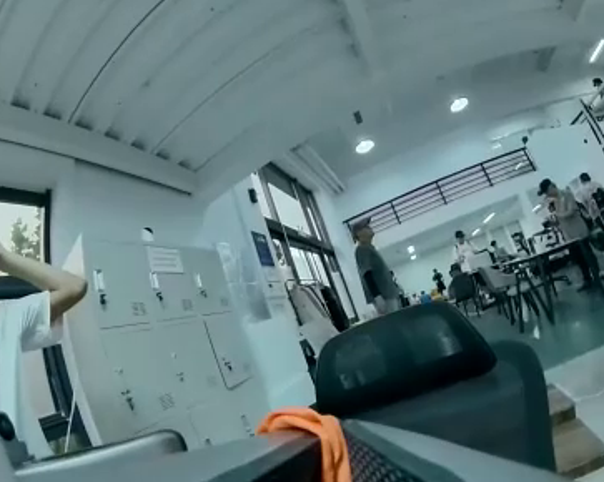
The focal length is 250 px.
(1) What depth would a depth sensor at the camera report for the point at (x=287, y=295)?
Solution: Close to 3.19 m.
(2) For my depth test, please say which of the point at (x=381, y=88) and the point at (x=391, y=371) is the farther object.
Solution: I think the point at (x=381, y=88).
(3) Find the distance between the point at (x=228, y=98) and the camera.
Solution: It's about 1.95 m away.
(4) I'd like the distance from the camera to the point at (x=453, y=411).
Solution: Around 0.35 m.
